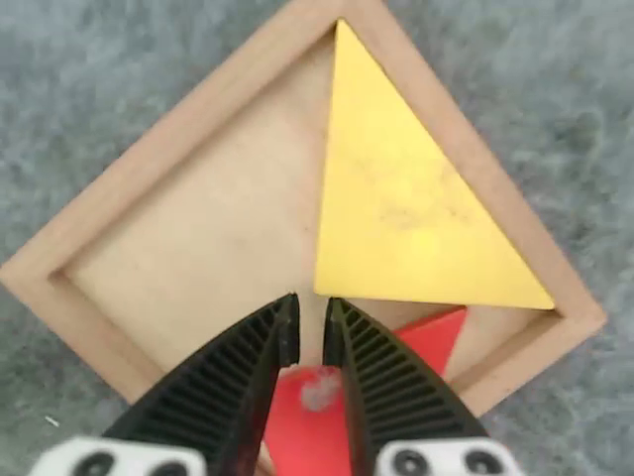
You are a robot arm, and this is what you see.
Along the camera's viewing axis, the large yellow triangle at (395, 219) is 4.7 inches out.
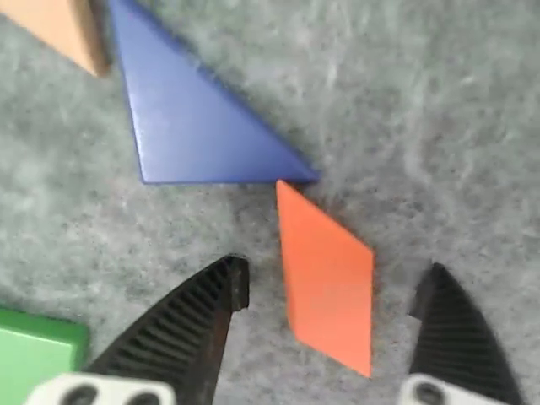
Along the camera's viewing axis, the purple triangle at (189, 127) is 3.9 inches out.
